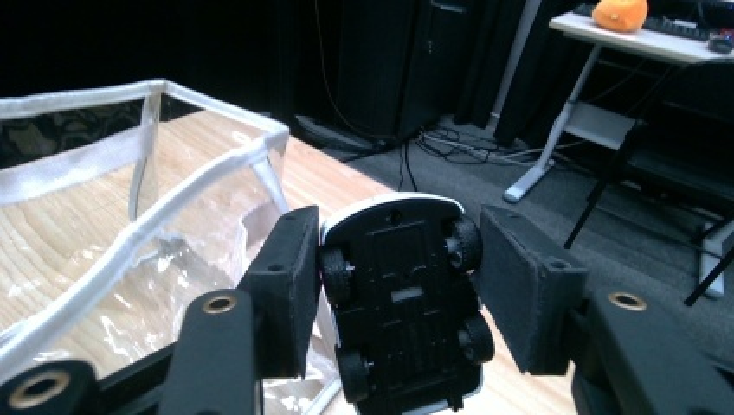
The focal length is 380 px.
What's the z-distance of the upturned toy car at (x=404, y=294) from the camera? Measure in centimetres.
9.4 cm
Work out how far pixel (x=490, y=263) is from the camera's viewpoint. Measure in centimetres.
9.2 cm
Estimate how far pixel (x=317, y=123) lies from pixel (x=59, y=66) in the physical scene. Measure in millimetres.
946 mm
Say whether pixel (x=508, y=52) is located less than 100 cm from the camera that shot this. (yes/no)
no
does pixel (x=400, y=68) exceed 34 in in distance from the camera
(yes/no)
yes
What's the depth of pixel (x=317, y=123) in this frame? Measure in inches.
69.0 in
